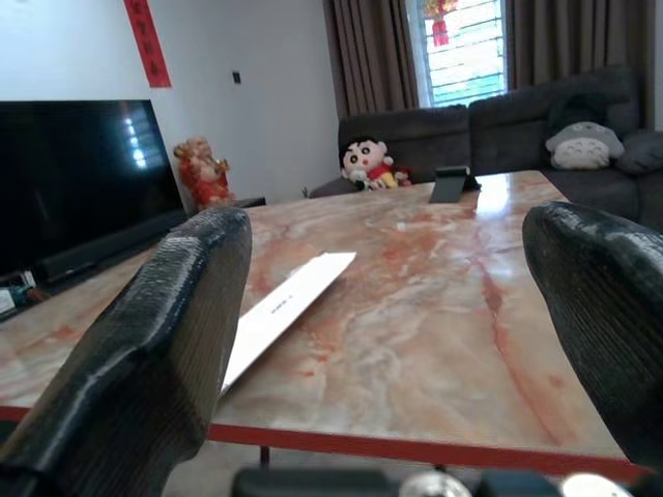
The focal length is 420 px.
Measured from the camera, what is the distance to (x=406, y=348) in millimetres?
352

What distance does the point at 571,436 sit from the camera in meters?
0.237

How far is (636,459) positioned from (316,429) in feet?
0.787

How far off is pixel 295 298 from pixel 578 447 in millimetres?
263

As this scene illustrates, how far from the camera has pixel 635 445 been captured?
0.221 feet

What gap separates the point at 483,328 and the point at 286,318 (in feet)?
0.567

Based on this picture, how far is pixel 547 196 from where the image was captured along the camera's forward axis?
2.400 ft

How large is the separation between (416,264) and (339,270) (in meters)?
0.116

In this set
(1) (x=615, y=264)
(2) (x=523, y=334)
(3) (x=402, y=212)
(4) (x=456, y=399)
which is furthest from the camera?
(3) (x=402, y=212)

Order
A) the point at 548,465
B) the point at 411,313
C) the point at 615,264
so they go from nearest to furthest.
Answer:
the point at 615,264 < the point at 548,465 < the point at 411,313

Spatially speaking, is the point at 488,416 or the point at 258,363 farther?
the point at 258,363

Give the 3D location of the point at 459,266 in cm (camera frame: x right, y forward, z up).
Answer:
(15.4, 50.3, -2.8)

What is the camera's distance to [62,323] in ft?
1.934

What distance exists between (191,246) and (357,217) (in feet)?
2.552

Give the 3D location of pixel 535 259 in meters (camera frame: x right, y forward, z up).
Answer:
(0.047, 0.097, -0.004)

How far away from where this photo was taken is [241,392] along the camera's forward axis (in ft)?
1.100

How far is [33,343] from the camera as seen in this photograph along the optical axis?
0.541 meters

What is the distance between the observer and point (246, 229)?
0.307 feet

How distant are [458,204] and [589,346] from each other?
2.447 ft

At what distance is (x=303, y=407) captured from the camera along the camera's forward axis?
0.306m

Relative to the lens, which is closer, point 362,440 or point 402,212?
point 362,440

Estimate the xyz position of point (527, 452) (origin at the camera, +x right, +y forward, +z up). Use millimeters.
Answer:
(110, 233, -117)

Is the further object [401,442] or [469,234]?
[469,234]
